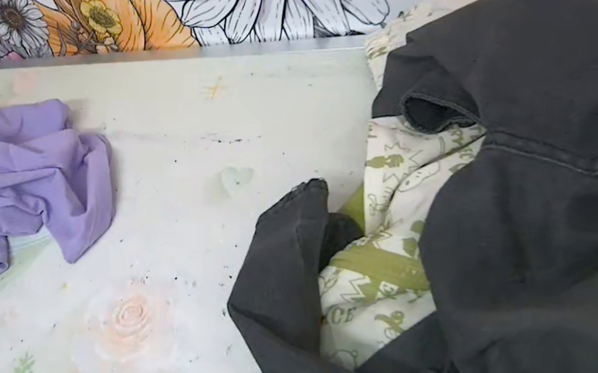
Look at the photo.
How far away does point (316, 265) sit from the point where this was shot? Tell me briefly. -> Roughly 36.6 cm from the viewpoint.
How far into the scene is point (124, 324), counting from the camera? Tell me briefly. -> Estimated at 43.7 cm.
Check whether the distance from the camera to point (57, 190) is below 31 cm. (yes/no) -> No.
Depth to point (407, 253), please. Tell me briefly. -> It's 33.9 cm away.
Hey, which is nearer the camera, point (355, 97) or point (98, 283)? Tell me briefly. -> Point (98, 283) is nearer the lens.
Tell me the distance from the viewpoint to point (371, 95). Tell me briefly. -> Depth: 53.3 cm.
Roughly how far is point (407, 253) from point (371, 95) in the actual scene? Tell me briefly. -> 22.8 cm
How far would I have to move to get from point (316, 265) to point (355, 97) in a straight line? Tell me briefly. -> About 21.8 cm.
